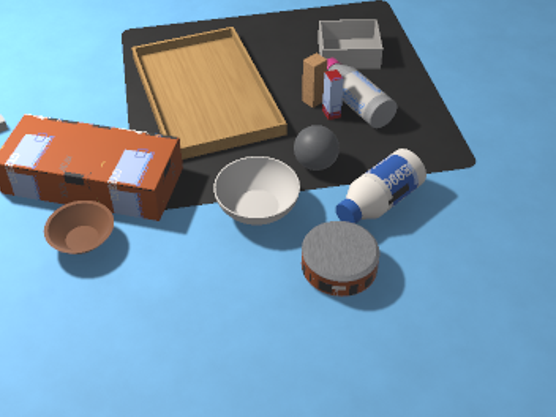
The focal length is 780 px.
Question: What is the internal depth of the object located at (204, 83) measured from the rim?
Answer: 1.6 centimeters

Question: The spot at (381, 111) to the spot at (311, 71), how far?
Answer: 10.6 centimeters

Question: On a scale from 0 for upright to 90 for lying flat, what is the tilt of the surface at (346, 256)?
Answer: 90 deg

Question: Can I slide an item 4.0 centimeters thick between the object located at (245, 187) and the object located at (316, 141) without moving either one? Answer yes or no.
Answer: no

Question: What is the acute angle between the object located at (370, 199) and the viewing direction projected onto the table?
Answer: 46 deg

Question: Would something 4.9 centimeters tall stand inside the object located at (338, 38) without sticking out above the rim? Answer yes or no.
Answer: no

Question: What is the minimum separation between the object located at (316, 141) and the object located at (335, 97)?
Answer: 5.9 centimeters

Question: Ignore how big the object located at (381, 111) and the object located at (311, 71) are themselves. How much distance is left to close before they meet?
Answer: 0.9 centimeters

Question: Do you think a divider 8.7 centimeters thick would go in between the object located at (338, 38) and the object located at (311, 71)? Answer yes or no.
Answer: no

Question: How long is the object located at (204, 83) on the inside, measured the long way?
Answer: 23.3 centimeters

